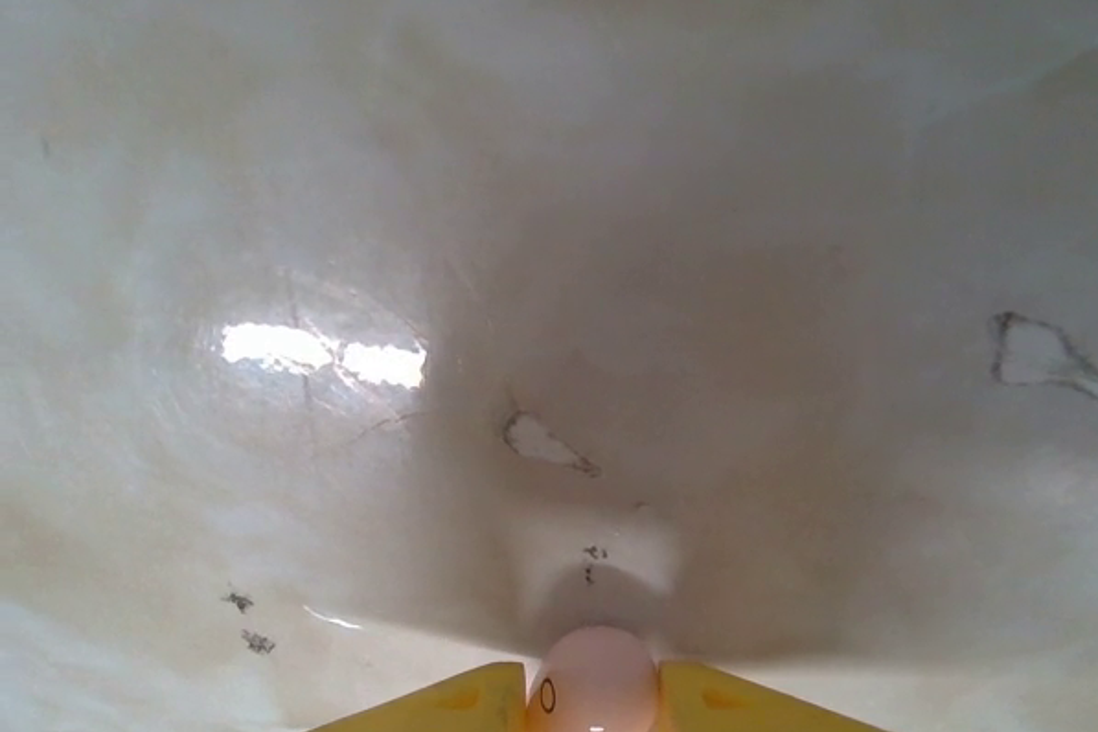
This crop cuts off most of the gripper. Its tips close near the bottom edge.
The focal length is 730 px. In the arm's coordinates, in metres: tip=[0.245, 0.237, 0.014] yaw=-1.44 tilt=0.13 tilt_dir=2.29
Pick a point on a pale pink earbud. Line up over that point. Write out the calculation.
Pale pink earbud: pixel (594, 686)
Spot straight below the gripper: (593, 696)
Error right in the picture ≈ 0.001 m
Error up in the picture ≈ 0.006 m
Picture right, in the arm's axes = (cos(yaw), sin(yaw)) = (cos(-1.44), sin(-1.44)) = (0.130, -0.991)
Picture up, in the arm's axes = (-sin(yaw), cos(yaw)) = (0.991, 0.130)
Move = error right × picture right + error up × picture up = 0.001 × (0.130, -0.991) + 0.006 × (0.991, 0.130) = (0.006, 0.000) m
Target = tip + move = (0.245, 0.237) + (0.006, 0.000) = (0.251, 0.237) m
Distance to move = √(0.006² + 0.000²) = 0.006 m
Lined up already (within 0.02 m)? 0.006 < 0.02, so yes
